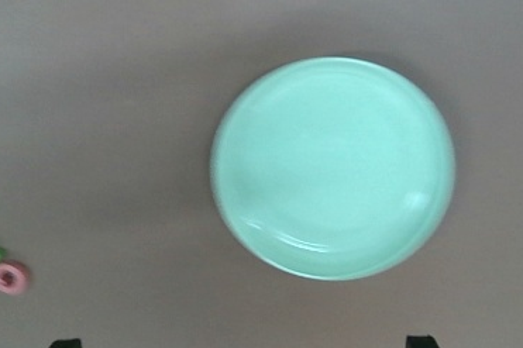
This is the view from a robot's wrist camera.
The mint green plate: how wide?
About 20.2 cm

